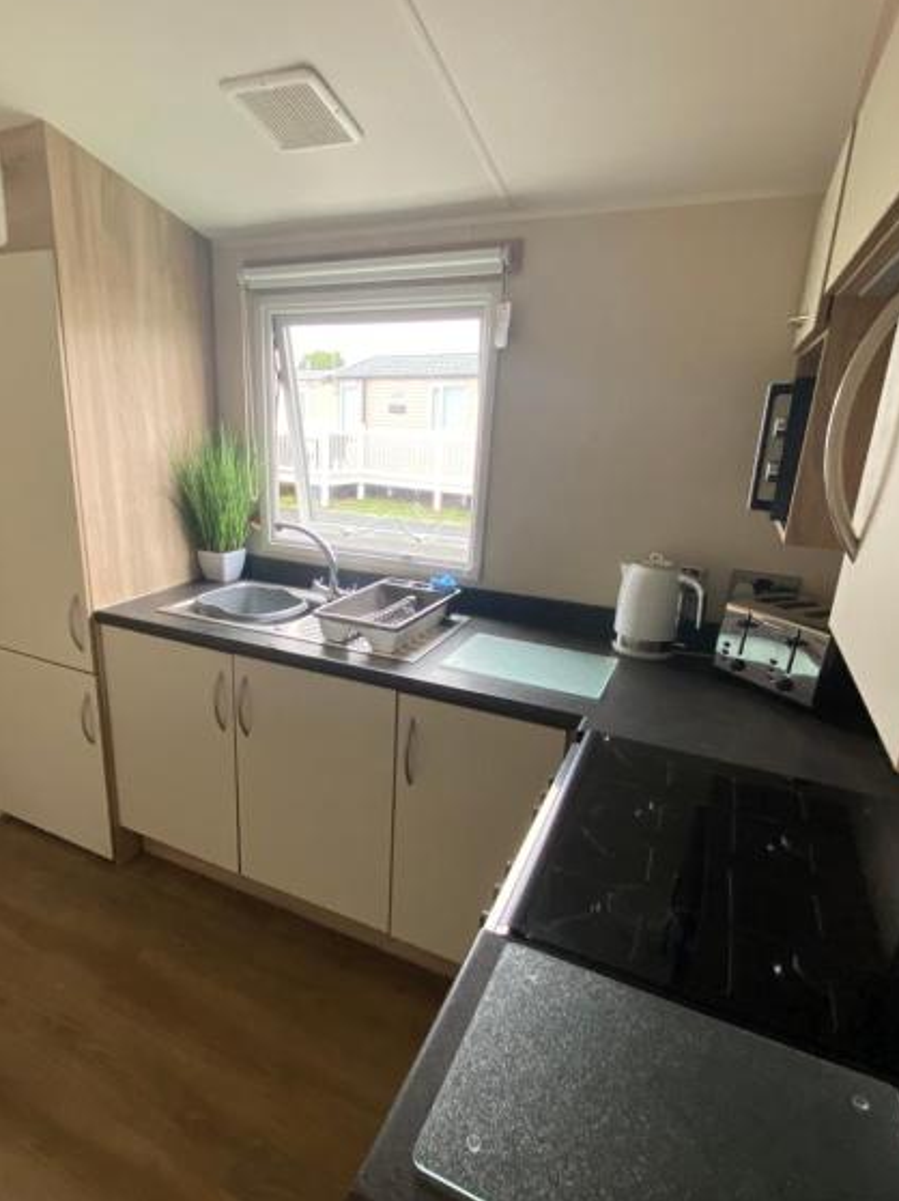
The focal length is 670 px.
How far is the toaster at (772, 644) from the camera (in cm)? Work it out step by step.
Opposite edges: (718, 626), (828, 656)
Real size: about 26.8 cm
Size in the image = sqrt((828 - 718)^2 + (656 - 626)^2) = 114 px
Distance from the camera = focal length * real size / size in the image = 670 * 26.8 / 114 = 157.5 cm
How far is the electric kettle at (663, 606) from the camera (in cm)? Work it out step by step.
Opposite edges: (657, 556), (657, 657)
Real size: about 27.7 cm
Size in the image = 657 - 556 = 101 px
Distance from the camera = focal length * real size / size in the image = 670 * 27.7 / 101 = 183.8 cm
